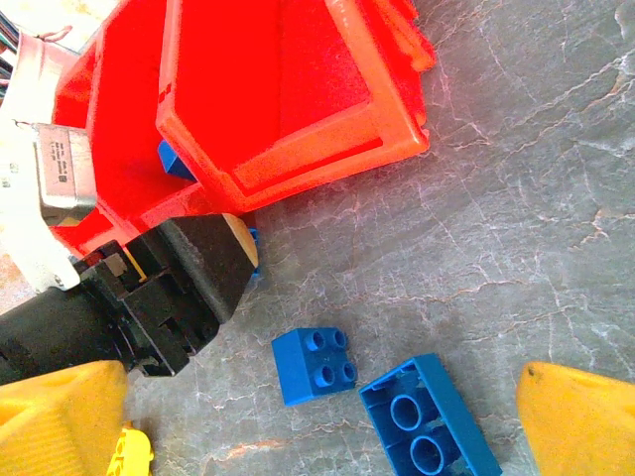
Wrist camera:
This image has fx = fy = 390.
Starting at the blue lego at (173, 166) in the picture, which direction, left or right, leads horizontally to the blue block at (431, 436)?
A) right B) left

A

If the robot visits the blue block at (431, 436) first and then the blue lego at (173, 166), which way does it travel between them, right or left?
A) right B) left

B

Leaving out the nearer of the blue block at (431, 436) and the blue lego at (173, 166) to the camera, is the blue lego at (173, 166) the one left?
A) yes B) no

A

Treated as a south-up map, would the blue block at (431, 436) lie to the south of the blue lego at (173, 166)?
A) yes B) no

B

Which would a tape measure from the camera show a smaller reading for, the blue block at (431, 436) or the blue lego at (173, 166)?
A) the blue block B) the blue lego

A

